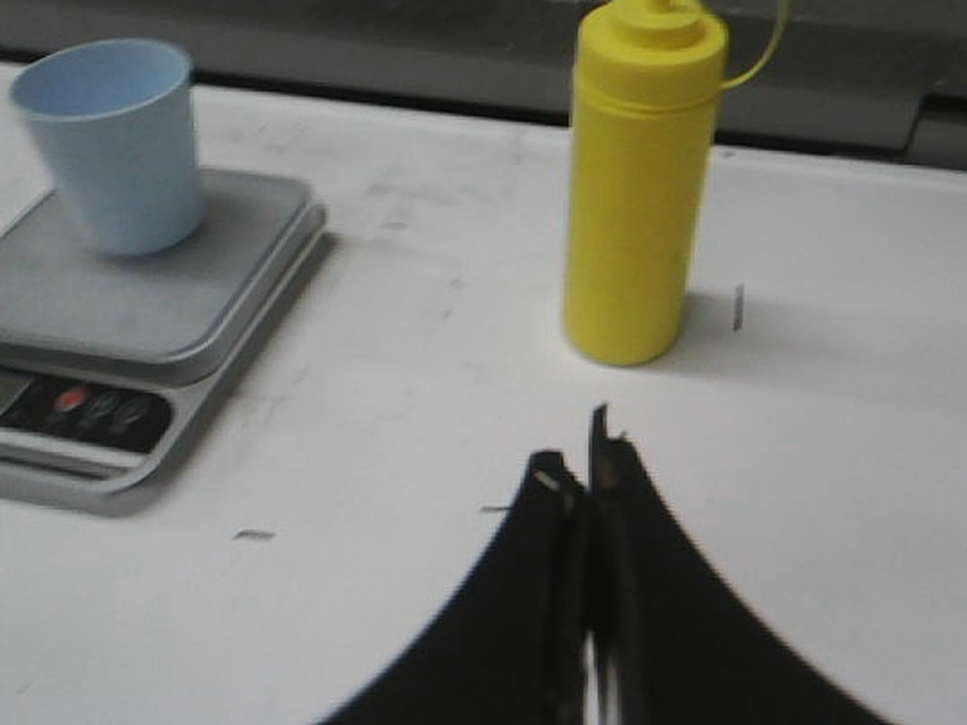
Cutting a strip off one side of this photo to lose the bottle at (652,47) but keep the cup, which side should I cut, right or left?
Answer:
right
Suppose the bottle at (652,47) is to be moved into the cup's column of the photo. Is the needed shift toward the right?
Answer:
no
